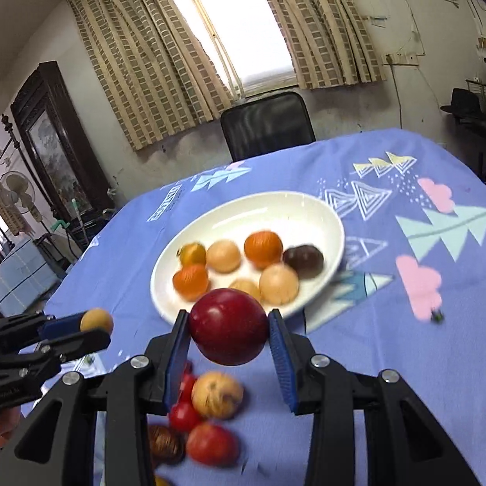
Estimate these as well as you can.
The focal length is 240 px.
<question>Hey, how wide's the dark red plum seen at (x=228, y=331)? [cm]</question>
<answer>about 4 cm</answer>
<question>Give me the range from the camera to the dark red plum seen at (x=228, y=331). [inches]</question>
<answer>about 4 in</answer>
